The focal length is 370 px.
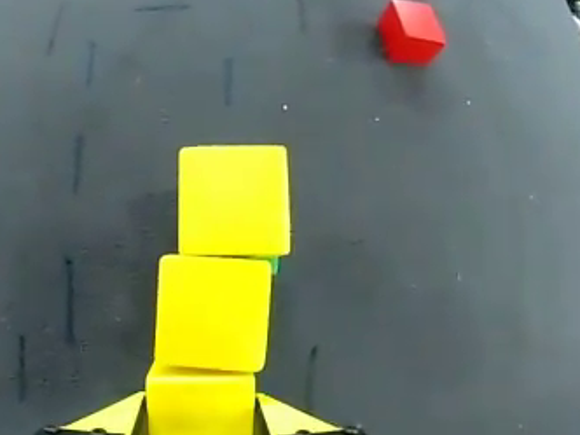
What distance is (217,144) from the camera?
0.191 m

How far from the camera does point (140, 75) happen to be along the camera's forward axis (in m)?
0.191

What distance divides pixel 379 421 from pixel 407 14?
23.5 cm

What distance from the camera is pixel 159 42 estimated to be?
7.72 inches

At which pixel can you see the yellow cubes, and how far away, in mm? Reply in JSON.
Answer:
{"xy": [233, 200], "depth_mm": 98}

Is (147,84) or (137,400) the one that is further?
(147,84)

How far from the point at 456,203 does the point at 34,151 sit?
25.3cm

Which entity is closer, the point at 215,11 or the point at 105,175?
the point at 105,175

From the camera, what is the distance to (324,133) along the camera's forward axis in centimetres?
20.2

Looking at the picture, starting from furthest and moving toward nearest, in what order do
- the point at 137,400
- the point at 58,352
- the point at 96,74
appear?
the point at 96,74, the point at 58,352, the point at 137,400

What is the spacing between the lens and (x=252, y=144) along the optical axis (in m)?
0.194

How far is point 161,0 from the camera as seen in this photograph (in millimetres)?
201

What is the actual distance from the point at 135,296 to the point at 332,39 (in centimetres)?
19.2

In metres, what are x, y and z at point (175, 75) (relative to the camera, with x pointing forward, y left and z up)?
(0.194, 0.061, 0.083)

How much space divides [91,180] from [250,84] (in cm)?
10.4

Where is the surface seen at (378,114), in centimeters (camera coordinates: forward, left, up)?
(21.0, -5.4, 6.1)

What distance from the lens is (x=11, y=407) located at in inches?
5.81

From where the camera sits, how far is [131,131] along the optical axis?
0.185 m
